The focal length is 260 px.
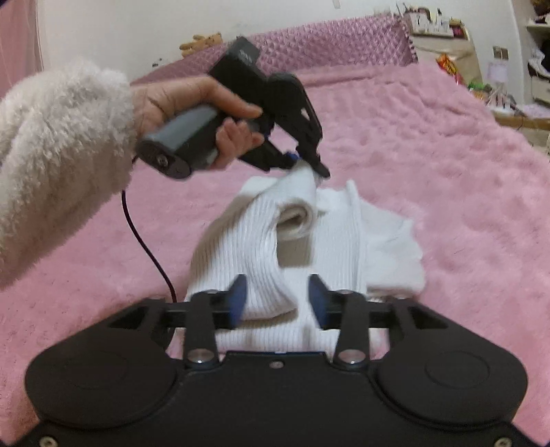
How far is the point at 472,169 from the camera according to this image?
1.211 feet

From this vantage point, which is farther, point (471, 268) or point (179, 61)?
point (179, 61)

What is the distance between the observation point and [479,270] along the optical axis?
0.203 meters

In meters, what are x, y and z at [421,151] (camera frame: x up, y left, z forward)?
(0.160, -0.321, 0.490)

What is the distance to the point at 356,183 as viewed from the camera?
0.431 meters

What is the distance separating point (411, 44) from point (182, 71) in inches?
55.38

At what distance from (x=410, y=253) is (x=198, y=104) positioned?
26.5 centimetres

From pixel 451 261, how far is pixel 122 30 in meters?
2.247

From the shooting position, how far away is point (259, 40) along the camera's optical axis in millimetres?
1222

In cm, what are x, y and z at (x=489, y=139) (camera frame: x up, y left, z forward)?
(20.1, -50.8, 42.9)

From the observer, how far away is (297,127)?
0.273 m

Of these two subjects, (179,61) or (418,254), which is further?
(179,61)

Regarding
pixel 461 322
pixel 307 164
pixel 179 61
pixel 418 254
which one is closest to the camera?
pixel 461 322

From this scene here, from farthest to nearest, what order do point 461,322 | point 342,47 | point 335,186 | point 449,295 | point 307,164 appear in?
point 342,47
point 335,186
point 307,164
point 449,295
point 461,322

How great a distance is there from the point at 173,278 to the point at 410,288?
0.288 metres

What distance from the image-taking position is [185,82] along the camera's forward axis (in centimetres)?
19.4

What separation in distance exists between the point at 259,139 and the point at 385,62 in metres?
1.348

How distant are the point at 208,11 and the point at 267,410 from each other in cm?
206.5

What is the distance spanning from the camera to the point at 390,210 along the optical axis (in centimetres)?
33.4

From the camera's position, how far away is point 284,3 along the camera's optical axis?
4.065 ft

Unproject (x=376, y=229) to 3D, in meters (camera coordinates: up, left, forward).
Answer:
(-0.008, -0.124, 0.304)

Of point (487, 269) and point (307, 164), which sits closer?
point (487, 269)

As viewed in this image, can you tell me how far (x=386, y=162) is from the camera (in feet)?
1.565
